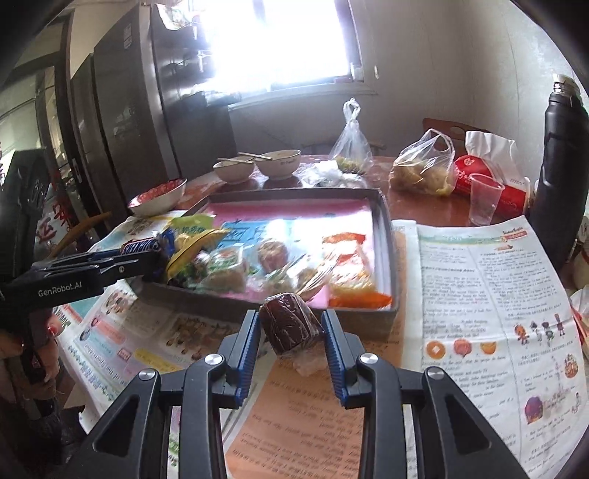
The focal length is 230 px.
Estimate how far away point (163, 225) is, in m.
0.417
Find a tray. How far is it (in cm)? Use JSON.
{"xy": [369, 323], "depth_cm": 15.3}
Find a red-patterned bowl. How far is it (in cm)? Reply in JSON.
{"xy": [158, 200], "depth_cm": 43.7}
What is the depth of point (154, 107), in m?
0.679
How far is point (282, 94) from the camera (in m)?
1.096
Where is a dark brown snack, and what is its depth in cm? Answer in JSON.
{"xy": [291, 326], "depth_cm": 10.3}
